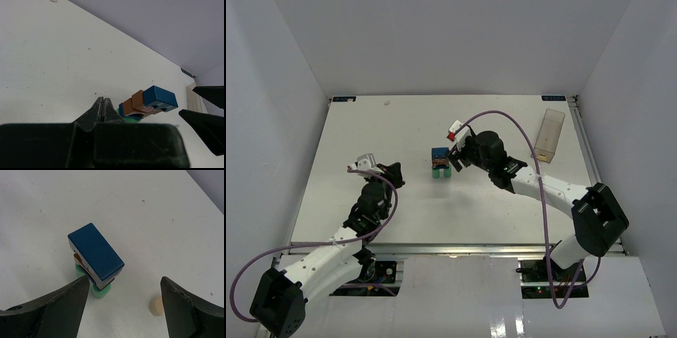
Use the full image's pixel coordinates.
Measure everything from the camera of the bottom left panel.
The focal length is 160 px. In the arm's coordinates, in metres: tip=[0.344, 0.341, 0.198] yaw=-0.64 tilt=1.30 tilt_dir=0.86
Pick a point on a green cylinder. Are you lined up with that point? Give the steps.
Green cylinder: at (100, 292)
Where the gripper would land if lowered vertically: (103, 305)
Error right in the picture ≈ -0.012 m
Error up in the picture ≈ 0.012 m
Picture right, in the arm's axes = (cos(yaw), sin(yaw)) = (cos(-0.64), sin(-0.64)) = (0.802, -0.597)
Picture up, in the arm's axes = (-sin(yaw), cos(yaw)) = (0.597, 0.802)
Move = error right × picture right + error up × picture up = -0.012 × (0.802, -0.597) + 0.012 × (0.597, 0.802) = (-0.002, 0.017) m
Target = tip + move = (0.344, 0.341) + (-0.002, 0.017) = (0.342, 0.358) m
Length of the move = √((-0.002)² + 0.017²) = 0.017 m
Lined up (within 0.02 m)? 0.017 < 0.02, so yes
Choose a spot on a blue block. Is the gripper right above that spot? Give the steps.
Blue block: at (96, 251)
Where the gripper would land if lowered vertically: (103, 305)
Error right in the picture ≈ -0.028 m
Error up in the picture ≈ 0.030 m
Picture right, in the arm's axes = (cos(yaw), sin(yaw)) = (cos(-0.64), sin(-0.64)) = (0.802, -0.597)
Picture up, in the arm's axes = (-sin(yaw), cos(yaw)) = (0.597, 0.802)
Move = error right × picture right + error up × picture up = -0.028 × (0.802, -0.597) + 0.030 × (0.597, 0.802) = (-0.005, 0.041) m
Target = tip + move = (0.344, 0.341) + (-0.005, 0.041) = (0.339, 0.382) m
Length of the move = √((-0.005)² + 0.041²) = 0.041 m
Lined up (within 0.02 m)? 0.041 ≥ 0.02, so no
